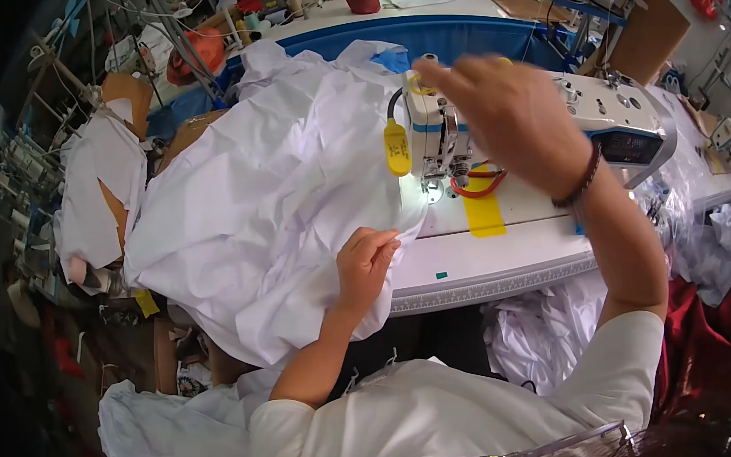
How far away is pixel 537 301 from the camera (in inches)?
23.30

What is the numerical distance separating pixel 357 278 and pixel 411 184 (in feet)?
0.680

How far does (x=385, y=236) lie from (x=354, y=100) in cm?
38.6

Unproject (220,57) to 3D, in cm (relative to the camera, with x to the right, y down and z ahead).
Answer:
(-58.3, -66.2, 79.1)

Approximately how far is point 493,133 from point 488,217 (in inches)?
12.55

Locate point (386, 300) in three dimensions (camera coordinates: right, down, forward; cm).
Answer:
(2.9, 10.3, 37.7)

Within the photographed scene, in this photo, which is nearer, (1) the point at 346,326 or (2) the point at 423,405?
(2) the point at 423,405

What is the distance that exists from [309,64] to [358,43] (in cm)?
15.5

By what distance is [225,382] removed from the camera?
1.867 ft

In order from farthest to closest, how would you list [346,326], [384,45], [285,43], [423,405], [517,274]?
[285,43], [384,45], [517,274], [346,326], [423,405]

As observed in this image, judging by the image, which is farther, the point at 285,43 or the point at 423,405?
the point at 285,43

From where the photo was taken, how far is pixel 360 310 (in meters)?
0.348

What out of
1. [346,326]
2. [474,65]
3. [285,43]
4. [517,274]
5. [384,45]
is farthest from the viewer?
[285,43]

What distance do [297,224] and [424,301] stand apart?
0.249 meters

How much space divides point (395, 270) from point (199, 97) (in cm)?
104.7

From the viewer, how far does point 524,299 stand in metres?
0.609

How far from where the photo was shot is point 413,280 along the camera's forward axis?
41.4cm

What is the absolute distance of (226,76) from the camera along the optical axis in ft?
2.603

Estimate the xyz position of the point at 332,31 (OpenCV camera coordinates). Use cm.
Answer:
(-13.1, -68.5, 75.7)

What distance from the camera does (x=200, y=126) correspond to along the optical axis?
0.694 m

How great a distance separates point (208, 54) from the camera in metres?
0.719

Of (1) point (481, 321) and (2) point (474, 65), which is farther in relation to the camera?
(1) point (481, 321)

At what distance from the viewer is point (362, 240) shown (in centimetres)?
32.1
